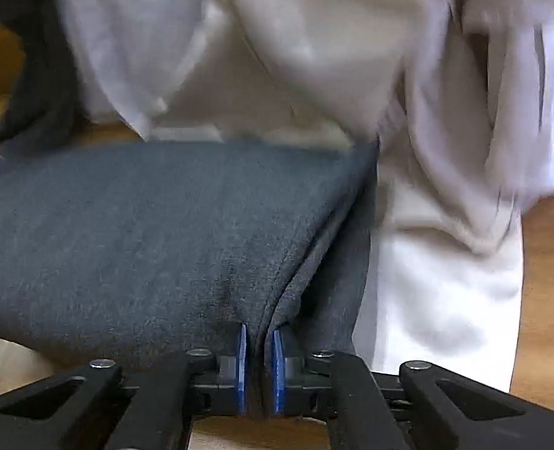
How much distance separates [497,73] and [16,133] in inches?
16.89

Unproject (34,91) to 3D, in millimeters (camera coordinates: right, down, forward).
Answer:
(-227, -128, 370)

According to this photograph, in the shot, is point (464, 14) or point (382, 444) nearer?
point (382, 444)

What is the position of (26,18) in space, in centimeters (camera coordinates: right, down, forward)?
(-21.0, -17.7, 31.2)

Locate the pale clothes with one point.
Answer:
[331, 2]

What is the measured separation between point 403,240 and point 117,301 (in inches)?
6.86

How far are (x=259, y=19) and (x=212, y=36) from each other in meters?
0.037

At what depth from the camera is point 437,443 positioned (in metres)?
0.068

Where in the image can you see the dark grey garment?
(151, 236)

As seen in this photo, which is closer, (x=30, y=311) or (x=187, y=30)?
(x=30, y=311)

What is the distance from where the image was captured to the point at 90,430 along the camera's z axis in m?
0.068

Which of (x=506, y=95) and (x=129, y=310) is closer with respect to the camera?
(x=129, y=310)

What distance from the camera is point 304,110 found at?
0.244 m

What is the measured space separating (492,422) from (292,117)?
214 millimetres

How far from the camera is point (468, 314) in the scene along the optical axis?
0.236m

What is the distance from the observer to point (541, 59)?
0.210 meters

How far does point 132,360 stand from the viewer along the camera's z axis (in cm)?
15.8

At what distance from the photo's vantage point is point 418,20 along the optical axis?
0.180 metres

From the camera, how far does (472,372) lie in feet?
0.715
